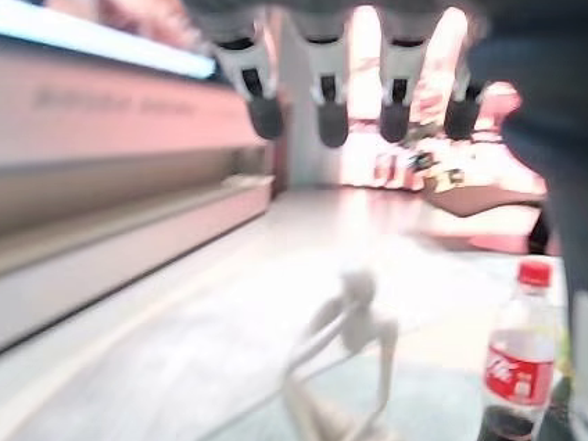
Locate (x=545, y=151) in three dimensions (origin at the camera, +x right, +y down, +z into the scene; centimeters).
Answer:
(3.2, -0.9, 5.1)

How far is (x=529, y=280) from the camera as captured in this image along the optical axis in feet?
1.06

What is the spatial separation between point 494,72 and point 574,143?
1.3 centimetres

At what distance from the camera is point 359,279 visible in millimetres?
364

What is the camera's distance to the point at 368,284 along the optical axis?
1.199 ft

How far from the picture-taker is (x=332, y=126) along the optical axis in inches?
7.67

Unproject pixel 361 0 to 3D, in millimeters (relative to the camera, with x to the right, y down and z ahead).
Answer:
(11, -34, 68)

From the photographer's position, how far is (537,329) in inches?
12.67

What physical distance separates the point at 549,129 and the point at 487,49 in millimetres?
13

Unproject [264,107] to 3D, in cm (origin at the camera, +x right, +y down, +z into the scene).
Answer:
(-1.1, -4.3, 17.0)

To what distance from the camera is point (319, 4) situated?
0.07 metres

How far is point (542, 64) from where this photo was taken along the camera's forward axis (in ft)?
0.15

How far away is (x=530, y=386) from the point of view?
12.64 inches

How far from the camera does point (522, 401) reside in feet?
1.07
